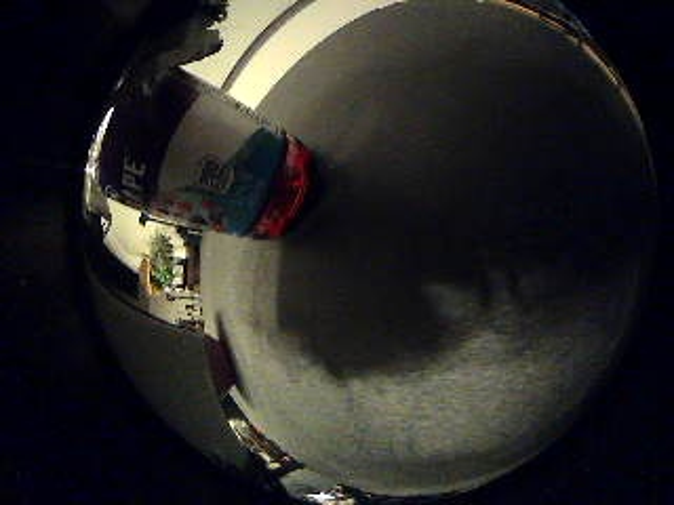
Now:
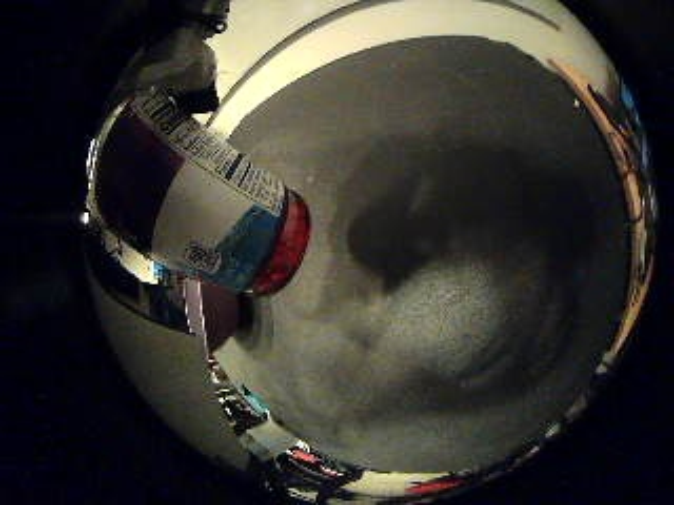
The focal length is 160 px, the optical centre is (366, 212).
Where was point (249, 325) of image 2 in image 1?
[234, 375]
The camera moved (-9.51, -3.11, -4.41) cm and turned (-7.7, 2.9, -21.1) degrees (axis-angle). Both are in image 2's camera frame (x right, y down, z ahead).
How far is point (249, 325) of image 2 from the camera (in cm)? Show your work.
Same point in image 1: (234, 375)
Lens distortion: too large to triangulate
Estimated depth ~ 16.7 cm
